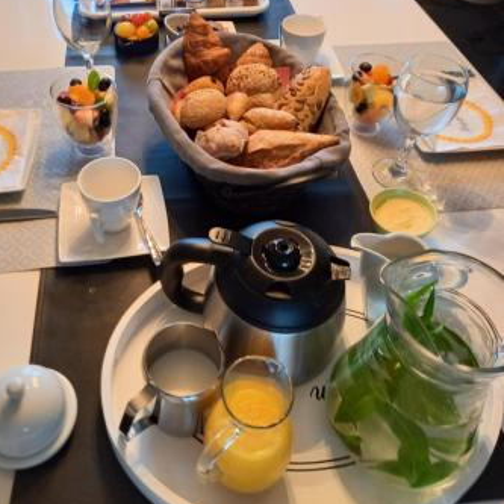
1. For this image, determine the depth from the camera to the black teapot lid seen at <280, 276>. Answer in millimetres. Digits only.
879
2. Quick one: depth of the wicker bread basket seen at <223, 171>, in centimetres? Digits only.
103.7
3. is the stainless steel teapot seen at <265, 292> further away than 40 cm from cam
yes
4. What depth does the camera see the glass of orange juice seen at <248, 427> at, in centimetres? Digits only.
80.2
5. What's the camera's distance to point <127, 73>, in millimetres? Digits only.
1434
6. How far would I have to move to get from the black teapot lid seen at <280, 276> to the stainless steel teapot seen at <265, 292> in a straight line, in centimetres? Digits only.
2.3
